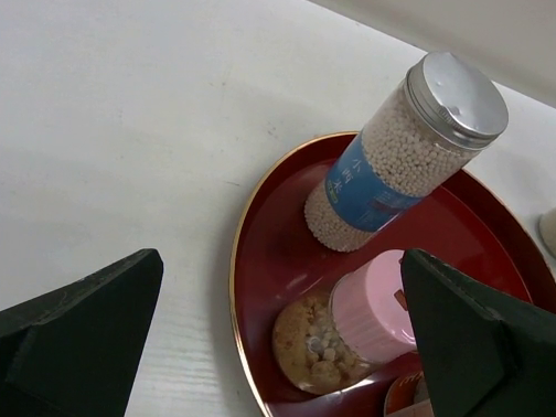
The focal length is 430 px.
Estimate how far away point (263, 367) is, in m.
0.265
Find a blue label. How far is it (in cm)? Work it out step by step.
Position in the image: (363, 190)
Opposite edges: (336, 161), (391, 219)
Apparent size = sqrt((391 - 336)^2 + (219 - 161)^2) = 80 px
Real size: about 5.2 cm
Distance from the camera = focal length * real size / apparent size = 430 * 5.2 / 80 = 27.9 cm
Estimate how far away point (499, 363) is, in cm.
7.7
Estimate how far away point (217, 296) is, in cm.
28.1
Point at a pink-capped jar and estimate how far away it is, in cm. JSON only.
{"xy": [351, 321], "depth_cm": 20.1}
